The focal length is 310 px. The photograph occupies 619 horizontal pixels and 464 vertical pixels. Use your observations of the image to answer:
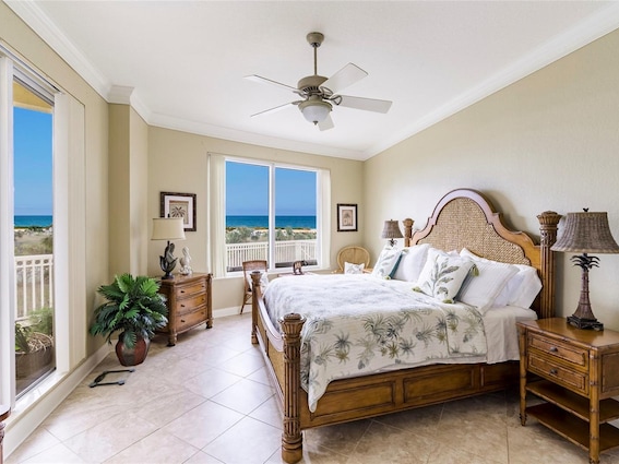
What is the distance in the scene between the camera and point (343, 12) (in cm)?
215

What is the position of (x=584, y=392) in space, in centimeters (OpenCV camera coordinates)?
(164, 96, 184)

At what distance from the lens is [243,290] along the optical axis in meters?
5.03

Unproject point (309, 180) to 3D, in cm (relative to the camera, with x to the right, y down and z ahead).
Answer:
(0, -98, 595)

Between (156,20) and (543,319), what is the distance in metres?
3.69

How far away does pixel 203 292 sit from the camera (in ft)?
14.0

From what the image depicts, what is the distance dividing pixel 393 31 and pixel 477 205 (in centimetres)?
193

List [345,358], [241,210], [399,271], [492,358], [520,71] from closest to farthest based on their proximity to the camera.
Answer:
[345,358], [492,358], [520,71], [399,271], [241,210]

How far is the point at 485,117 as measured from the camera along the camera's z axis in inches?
129

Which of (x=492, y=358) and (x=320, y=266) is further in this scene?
(x=320, y=266)

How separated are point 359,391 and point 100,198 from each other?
3.11m

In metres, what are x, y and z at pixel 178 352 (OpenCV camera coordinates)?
(-1.47, 1.36, 3.54)

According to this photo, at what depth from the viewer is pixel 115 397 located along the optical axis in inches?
101

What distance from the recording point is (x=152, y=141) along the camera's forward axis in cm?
427

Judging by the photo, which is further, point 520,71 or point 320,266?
point 320,266

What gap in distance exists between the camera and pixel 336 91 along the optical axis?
2.39 metres

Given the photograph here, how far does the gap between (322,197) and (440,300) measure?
349 centimetres

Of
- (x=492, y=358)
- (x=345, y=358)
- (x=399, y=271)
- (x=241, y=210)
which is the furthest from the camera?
(x=241, y=210)

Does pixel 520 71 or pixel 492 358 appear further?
pixel 520 71

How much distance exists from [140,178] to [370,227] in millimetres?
3782

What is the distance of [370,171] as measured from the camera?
5802 millimetres

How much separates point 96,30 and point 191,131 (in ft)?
6.99

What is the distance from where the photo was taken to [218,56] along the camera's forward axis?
273cm
